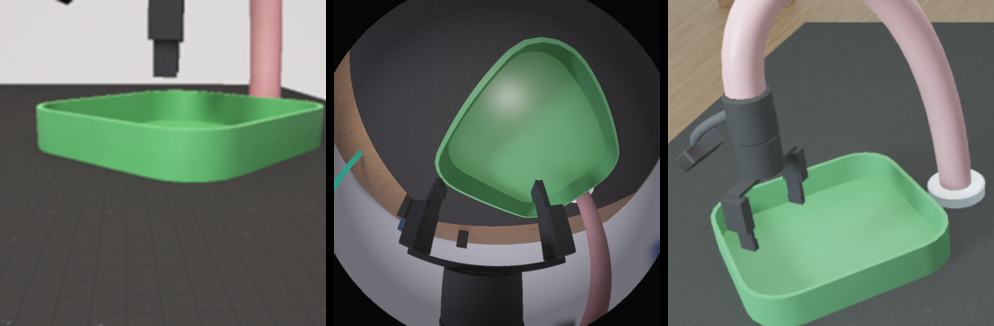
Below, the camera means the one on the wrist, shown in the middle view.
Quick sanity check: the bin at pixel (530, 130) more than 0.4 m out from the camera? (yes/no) no
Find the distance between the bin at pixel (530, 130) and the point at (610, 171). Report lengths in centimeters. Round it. around 21 cm
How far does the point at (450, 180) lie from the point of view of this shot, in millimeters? around 205 mm
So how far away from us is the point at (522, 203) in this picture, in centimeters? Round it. around 31 cm
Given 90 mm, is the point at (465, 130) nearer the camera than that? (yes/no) no
